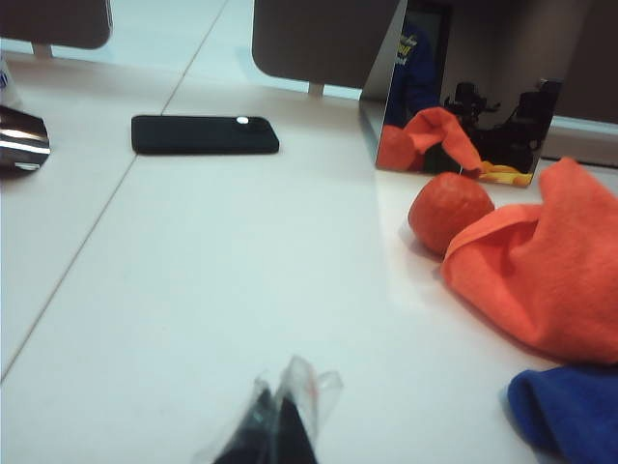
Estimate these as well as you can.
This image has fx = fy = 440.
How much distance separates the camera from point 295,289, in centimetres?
It's 34.7 cm away.
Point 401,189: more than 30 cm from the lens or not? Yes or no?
yes
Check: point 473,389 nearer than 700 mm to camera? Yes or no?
yes
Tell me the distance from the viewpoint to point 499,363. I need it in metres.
Somewhere near 0.319 m.
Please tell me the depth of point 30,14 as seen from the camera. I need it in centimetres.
I'd say 59.3 cm.
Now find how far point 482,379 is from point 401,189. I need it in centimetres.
About 24.4 cm, straight-line.
